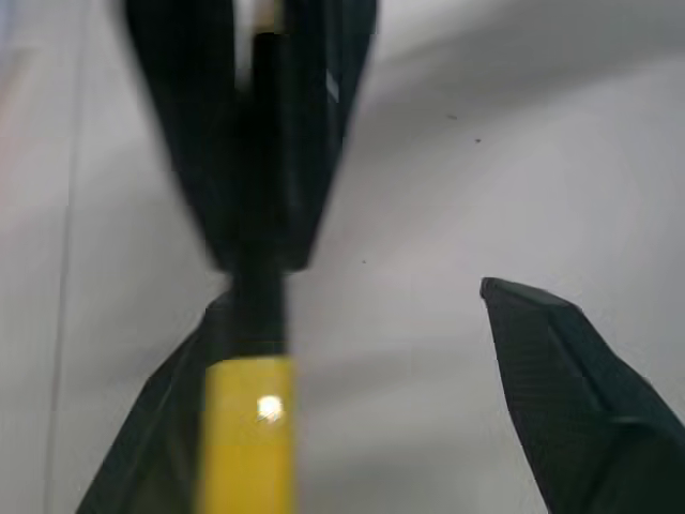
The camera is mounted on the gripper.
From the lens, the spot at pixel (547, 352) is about 0.069 meters away.
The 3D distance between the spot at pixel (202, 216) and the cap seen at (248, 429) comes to 0.034 meters.
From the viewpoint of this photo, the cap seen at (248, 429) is 0.055 meters away.
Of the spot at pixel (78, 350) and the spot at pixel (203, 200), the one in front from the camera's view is the spot at pixel (203, 200).
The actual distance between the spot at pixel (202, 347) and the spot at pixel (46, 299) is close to 0.199 meters.
